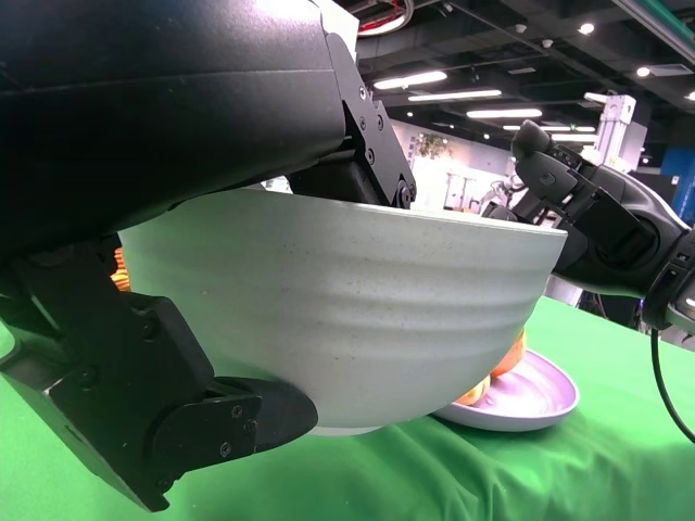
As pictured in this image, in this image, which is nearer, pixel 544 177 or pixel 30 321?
pixel 30 321

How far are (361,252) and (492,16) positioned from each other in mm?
5651

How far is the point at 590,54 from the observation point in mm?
5053

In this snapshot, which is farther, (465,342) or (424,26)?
(424,26)

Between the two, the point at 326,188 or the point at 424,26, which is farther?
the point at 424,26

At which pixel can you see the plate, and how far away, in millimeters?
(531, 395), 402 millimeters

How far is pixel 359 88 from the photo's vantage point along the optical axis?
0.339ft

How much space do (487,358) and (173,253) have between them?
0.094 m

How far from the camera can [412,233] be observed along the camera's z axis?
0.312 ft

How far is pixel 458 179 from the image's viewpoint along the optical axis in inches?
227.76

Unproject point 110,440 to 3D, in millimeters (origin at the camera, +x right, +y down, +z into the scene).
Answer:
(-37, 27, 64)

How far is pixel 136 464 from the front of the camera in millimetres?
67

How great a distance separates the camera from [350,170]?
0.353 feet

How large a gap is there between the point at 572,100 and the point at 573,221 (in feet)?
21.655

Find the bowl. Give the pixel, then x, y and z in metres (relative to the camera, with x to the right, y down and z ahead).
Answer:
(348, 304), at (-0.002, 0.010, 0.099)

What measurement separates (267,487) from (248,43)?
250 mm

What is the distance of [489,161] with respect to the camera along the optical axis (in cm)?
603.5

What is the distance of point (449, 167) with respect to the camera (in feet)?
19.047

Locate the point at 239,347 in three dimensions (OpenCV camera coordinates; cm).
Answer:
(-2.8, 2.1, 10.2)
